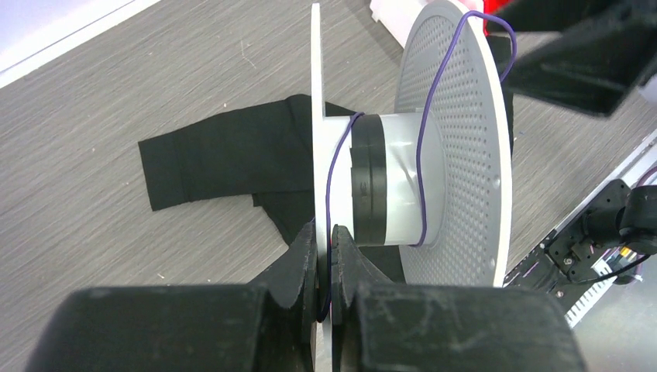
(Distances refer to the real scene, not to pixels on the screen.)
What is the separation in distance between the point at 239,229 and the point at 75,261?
0.228m

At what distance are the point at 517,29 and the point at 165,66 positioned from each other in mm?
492

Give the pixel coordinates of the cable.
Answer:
(418, 153)

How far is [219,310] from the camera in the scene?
0.032 metres

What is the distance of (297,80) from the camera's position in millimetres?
552

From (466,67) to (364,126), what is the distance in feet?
0.192

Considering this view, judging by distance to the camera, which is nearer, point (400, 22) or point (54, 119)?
point (54, 119)

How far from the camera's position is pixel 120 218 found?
480mm

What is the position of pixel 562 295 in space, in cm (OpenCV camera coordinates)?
(37.9, 17.4, 53.5)

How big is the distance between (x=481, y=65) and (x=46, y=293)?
1.908 ft

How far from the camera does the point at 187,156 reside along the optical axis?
503 millimetres

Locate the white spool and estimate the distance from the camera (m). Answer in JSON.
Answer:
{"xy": [458, 155], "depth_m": 0.152}

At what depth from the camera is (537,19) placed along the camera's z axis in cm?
26.5

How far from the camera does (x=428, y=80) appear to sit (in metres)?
0.182

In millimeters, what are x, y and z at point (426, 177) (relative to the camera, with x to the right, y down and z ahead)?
(51, -6, 174)

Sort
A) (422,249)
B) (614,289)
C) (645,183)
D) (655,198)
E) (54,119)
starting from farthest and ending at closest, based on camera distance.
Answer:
1. (645,183)
2. (614,289)
3. (54,119)
4. (655,198)
5. (422,249)

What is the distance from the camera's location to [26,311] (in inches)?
17.53

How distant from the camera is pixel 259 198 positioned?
483 mm

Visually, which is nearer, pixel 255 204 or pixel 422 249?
pixel 422 249
